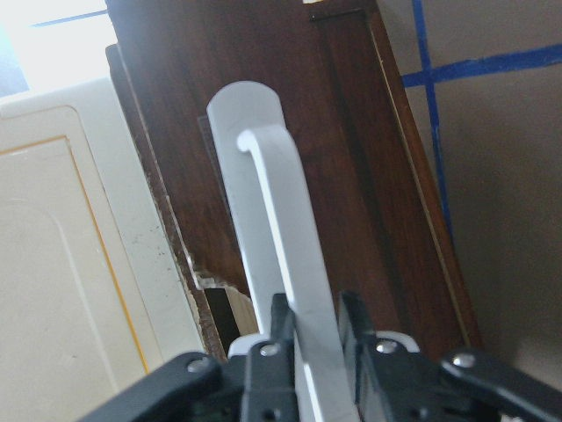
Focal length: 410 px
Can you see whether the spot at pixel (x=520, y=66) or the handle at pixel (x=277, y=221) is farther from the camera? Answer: I'd go with the spot at pixel (x=520, y=66).
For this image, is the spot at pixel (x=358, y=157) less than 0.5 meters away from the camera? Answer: yes
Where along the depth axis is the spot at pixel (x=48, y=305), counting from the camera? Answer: That's 0.263 meters.
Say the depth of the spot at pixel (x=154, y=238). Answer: I'd estimate 0.278 meters.
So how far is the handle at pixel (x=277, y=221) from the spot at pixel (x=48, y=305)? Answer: Just about 0.209 meters.
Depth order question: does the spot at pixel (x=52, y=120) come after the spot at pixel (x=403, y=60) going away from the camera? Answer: no
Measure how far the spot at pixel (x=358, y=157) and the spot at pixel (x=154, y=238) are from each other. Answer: Approximately 0.158 meters.
